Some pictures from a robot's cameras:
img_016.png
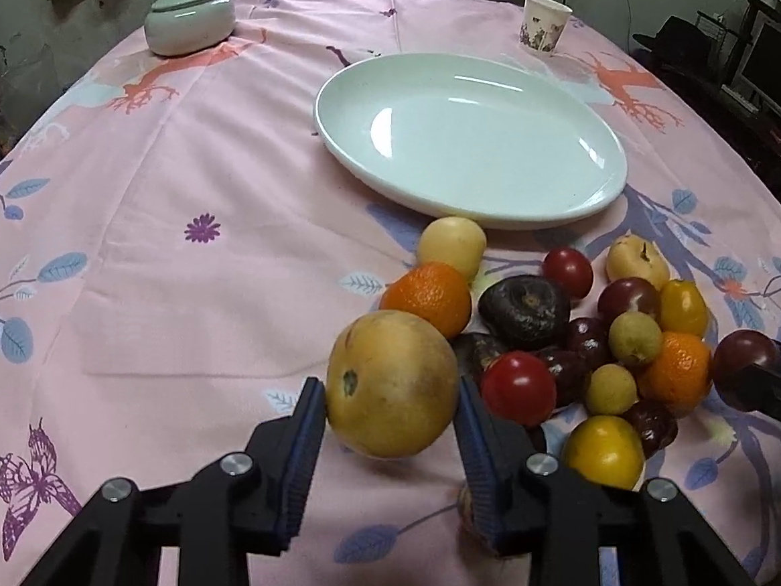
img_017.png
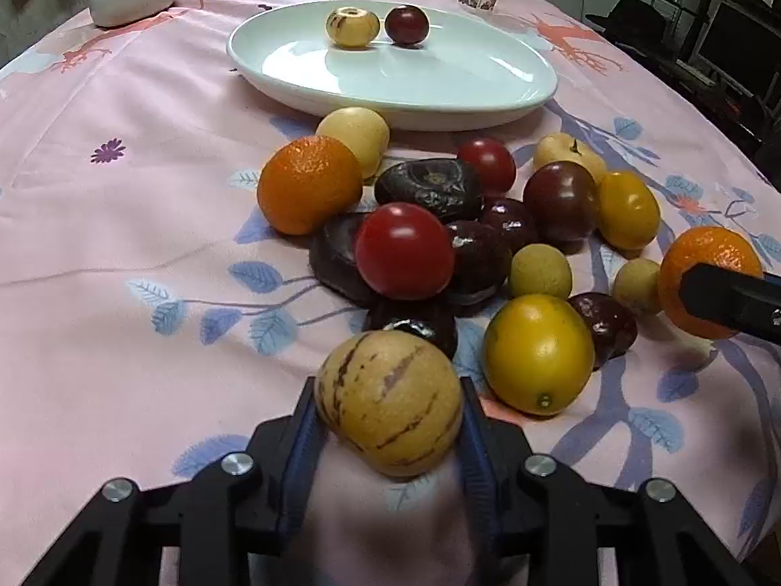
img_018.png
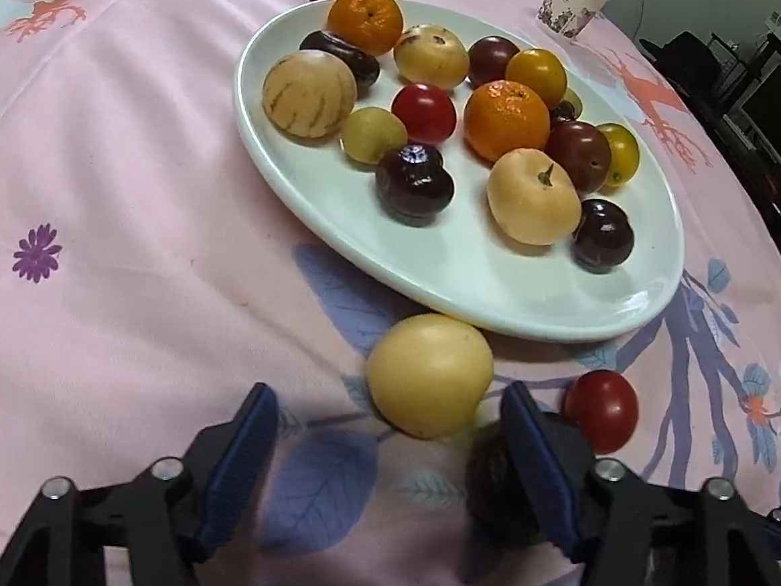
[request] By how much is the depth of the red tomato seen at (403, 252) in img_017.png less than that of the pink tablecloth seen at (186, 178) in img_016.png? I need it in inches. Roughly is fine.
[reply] 6
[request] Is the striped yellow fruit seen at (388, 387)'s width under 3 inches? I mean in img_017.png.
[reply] Yes
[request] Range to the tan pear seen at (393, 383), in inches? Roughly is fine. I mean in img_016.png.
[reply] 4
